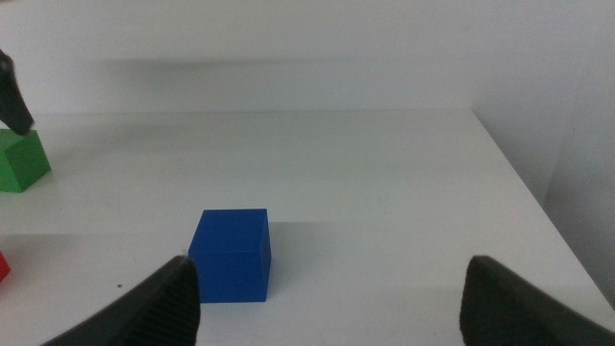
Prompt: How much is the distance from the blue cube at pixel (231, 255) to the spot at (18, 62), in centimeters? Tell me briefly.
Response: Just about 50.9 cm.

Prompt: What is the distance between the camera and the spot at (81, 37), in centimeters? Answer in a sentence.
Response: I'd say 58.1 cm.

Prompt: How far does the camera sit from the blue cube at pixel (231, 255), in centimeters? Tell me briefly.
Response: Roughly 28.9 cm.

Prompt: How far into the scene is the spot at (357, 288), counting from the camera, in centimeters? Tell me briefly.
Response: 32.5 cm, roughly.

